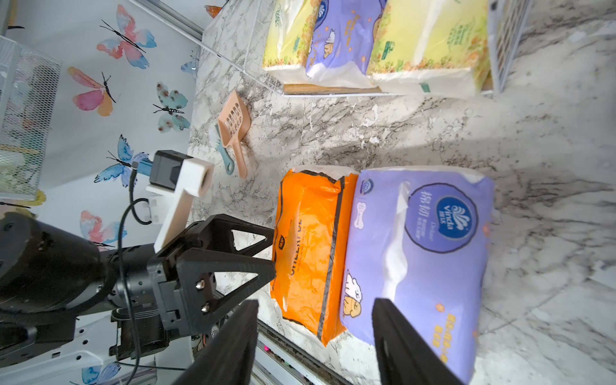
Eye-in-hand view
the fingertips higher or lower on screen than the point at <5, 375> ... higher
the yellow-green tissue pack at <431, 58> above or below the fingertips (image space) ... above
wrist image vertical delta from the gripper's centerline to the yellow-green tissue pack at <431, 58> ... up: 10 cm
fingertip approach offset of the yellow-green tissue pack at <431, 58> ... 14 cm
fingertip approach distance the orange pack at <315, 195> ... 12 cm
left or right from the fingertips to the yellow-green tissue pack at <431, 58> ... right
